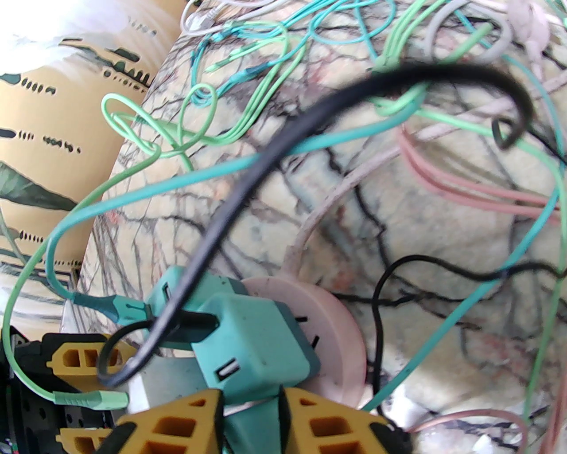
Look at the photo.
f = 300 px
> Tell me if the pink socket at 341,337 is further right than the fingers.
Yes.
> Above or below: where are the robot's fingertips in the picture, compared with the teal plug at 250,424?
Above.
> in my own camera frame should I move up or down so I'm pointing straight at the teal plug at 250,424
Down.
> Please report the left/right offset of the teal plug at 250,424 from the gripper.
0.004m left.
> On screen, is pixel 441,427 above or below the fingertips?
Below.
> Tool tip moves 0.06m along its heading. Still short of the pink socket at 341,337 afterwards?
No.
